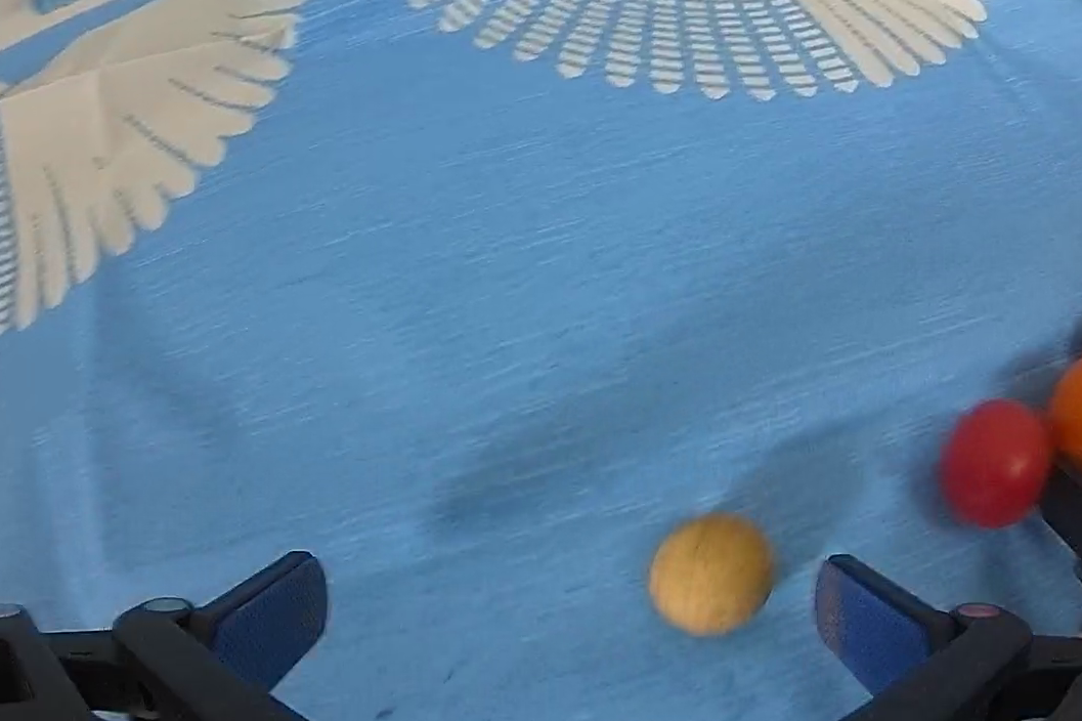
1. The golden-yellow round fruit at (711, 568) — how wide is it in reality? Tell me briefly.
Maybe 0.026 m.
